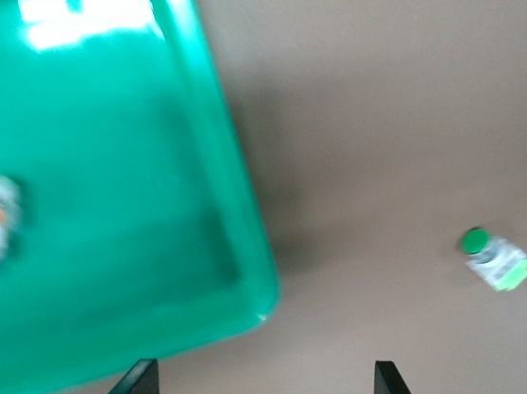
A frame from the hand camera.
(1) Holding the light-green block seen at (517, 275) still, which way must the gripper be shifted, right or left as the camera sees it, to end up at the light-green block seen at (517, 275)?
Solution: right
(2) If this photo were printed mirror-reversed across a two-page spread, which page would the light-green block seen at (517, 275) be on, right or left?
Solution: left
